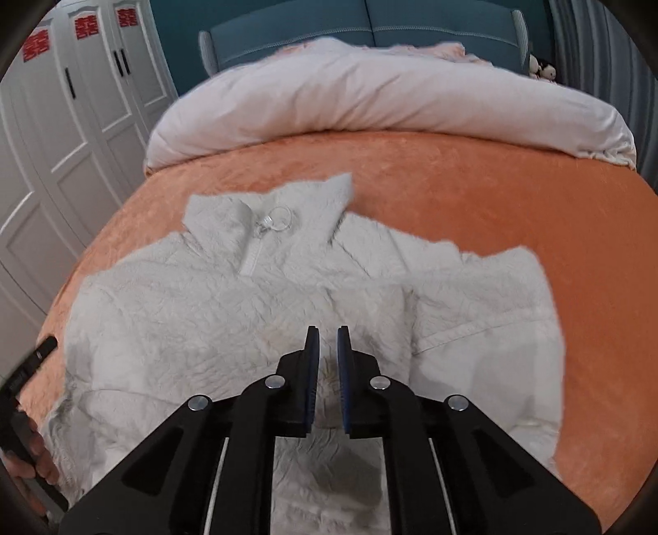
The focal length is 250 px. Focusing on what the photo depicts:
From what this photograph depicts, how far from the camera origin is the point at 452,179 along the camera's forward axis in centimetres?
33.0

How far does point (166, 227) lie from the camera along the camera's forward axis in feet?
1.301

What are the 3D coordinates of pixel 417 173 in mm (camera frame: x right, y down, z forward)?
(135, -144, 352)

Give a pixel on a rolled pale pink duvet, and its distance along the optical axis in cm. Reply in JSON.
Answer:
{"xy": [370, 95], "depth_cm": 44.0}

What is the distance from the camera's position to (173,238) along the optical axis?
0.282m

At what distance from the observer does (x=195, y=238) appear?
271mm

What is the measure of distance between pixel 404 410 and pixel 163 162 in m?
0.900

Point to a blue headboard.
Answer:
(370, 24)

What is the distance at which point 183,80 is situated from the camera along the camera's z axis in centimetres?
121.3

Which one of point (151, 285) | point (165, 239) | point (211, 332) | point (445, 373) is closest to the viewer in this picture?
point (445, 373)

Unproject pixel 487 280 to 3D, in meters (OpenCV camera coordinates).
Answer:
(0.111, 0.009, 0.152)

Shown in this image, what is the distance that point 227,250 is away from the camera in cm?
25.1

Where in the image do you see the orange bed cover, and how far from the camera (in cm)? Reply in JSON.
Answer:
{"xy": [472, 197], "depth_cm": 29.5}

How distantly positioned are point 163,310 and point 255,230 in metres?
0.131

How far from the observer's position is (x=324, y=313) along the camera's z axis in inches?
6.57

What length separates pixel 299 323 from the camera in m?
0.165

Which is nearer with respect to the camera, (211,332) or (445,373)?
(445,373)

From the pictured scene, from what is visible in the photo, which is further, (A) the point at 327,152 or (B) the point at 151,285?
(A) the point at 327,152

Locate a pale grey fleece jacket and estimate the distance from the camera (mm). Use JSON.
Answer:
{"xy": [230, 312], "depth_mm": 184}

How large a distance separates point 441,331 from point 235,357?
0.132m

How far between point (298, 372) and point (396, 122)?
21.55 inches
